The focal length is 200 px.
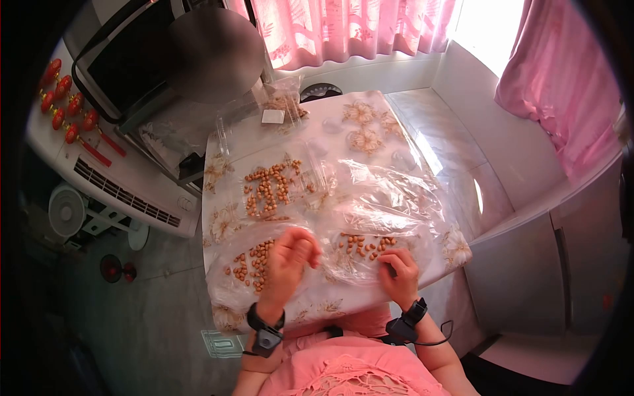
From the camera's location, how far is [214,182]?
0.52 metres

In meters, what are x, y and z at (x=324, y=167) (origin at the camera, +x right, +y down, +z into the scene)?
(-0.009, -0.062, 0.474)

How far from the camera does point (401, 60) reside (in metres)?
1.03

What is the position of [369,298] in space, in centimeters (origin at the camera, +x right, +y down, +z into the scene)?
(9.2, 23.2, 39.8)

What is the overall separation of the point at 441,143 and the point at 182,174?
1492 millimetres

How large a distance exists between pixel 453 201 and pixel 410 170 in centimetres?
73.1

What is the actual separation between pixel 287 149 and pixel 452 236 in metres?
0.49

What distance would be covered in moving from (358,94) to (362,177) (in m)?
0.34

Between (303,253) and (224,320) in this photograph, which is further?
(224,320)

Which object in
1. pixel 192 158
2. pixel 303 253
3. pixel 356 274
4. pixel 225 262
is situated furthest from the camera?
pixel 192 158

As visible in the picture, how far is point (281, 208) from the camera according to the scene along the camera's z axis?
463mm

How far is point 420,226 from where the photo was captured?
0.36m

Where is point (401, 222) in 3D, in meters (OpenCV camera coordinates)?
(0.139, 0.054, 0.364)

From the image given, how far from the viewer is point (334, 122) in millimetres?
571

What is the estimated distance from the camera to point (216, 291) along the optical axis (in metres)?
0.36

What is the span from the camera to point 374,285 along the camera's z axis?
0.40 m

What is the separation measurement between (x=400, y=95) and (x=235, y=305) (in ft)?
5.28

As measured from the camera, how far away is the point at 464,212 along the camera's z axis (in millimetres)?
981

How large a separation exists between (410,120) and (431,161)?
0.82m

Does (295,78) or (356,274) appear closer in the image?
(356,274)

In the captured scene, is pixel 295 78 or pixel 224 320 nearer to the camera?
pixel 224 320

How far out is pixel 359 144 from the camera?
534 mm

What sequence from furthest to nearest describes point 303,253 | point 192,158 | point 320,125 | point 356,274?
point 192,158 > point 320,125 > point 356,274 > point 303,253
